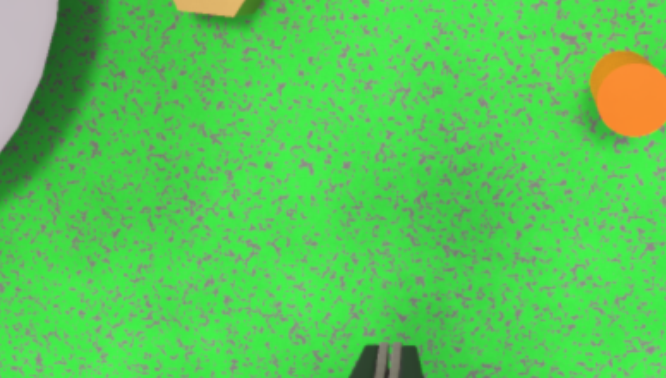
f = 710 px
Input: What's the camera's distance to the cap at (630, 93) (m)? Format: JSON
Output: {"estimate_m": 0.147}
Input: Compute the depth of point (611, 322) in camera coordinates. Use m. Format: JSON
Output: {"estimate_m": 0.191}
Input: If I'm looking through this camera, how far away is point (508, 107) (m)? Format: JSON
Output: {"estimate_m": 0.182}
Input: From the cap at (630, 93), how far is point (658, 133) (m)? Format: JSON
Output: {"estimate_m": 0.032}
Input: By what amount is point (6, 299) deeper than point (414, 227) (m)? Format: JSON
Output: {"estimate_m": 0.045}
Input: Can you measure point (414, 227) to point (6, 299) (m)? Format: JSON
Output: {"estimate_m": 0.132}
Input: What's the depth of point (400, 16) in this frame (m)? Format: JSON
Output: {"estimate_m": 0.183}
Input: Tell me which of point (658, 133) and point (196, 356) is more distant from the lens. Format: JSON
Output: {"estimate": "point (196, 356)"}
